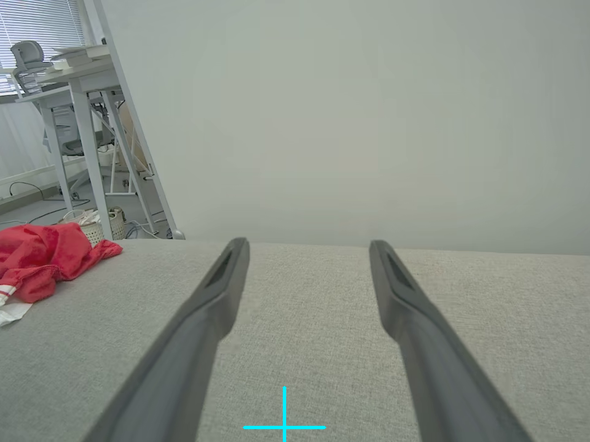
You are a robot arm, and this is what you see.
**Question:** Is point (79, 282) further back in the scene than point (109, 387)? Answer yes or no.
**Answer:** Yes

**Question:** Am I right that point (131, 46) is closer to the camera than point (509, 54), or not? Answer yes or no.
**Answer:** No

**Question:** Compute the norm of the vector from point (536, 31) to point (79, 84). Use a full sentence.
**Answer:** In the real scene, point (536, 31) and point (79, 84) are separated by 1317 millimeters, point to point.

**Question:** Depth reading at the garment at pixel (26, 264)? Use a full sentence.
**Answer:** The distance between the lens and the garment at pixel (26, 264) is 431 millimeters.

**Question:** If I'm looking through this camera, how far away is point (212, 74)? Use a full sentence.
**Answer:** The image puts point (212, 74) at a depth of 651 millimeters.

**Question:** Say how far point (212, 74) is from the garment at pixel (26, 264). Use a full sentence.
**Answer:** The estimated distance from the garment at pixel (26, 264) to point (212, 74) is 489 millimeters.

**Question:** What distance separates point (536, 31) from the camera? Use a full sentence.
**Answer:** Relative to the camera, point (536, 31) sits at a depth of 407 millimeters.

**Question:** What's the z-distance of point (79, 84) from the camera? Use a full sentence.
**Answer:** The range from the camera to point (79, 84) is 1065 millimeters.

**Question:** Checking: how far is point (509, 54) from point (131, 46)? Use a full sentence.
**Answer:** The Euclidean distance from point (509, 54) to point (131, 46) measures 778 millimeters.

